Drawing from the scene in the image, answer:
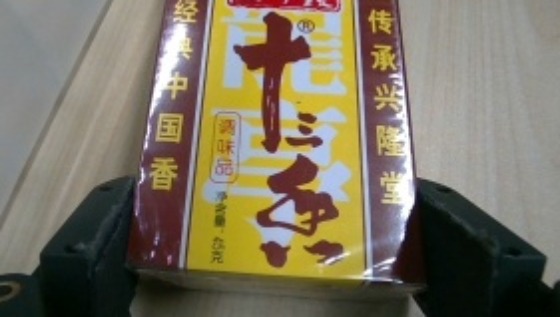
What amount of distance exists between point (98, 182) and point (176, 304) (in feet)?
0.13

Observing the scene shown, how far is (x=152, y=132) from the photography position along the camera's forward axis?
0.08m

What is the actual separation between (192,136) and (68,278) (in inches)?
1.36

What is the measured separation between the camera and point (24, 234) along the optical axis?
0.334 feet

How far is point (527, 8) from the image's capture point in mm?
153

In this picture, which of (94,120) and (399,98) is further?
(94,120)

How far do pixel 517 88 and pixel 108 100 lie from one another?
121mm

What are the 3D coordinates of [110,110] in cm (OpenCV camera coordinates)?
(-4.9, -1.4, 11.9)

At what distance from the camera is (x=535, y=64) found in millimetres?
144

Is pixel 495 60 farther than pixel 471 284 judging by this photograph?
Yes

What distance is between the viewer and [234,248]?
0.07m

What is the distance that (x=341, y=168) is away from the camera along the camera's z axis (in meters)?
0.08

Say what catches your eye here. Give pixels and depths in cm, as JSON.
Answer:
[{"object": "yellow-and-maroon box", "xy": [278, 110], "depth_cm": 8.6}]

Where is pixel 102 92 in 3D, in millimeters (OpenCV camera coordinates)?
(-52, -19, 122)

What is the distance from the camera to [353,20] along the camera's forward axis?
0.10 metres

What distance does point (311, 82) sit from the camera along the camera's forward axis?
89 mm

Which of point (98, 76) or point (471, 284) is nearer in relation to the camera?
point (471, 284)

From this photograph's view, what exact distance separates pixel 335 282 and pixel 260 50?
0.05 m
